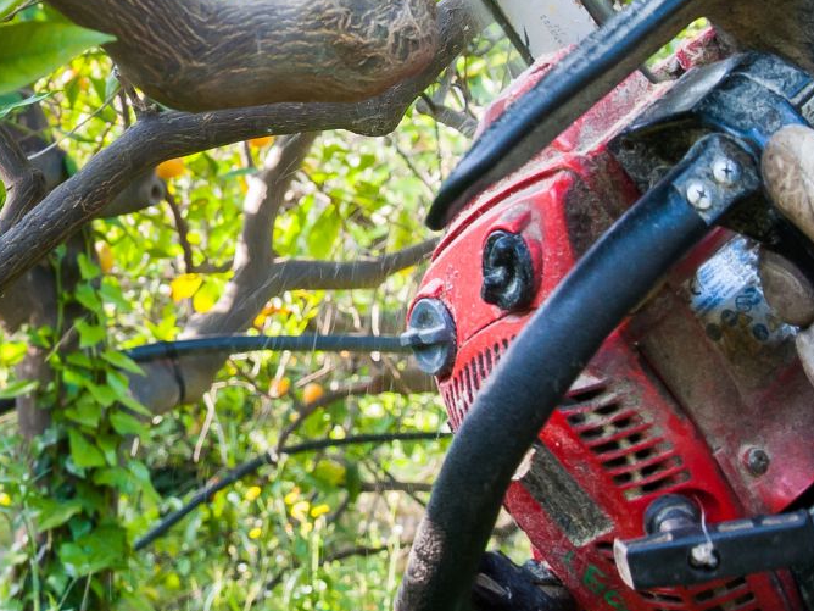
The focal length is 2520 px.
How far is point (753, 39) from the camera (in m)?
1.072
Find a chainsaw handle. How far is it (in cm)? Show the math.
Pixel: (553, 376)
Edge pixels: (396, 610), (718, 138)
Size in the image = sqrt((718 - 396)^2 + (610 - 138)^2) = 571 px
True size ≈ 22.9 cm
Depth = focal length * true size / size in the image = 2520 * 22.9 / 571 = 101.1 cm
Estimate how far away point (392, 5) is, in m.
1.010
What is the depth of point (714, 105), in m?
1.036
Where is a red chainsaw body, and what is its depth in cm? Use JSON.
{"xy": [657, 432], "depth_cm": 108.3}
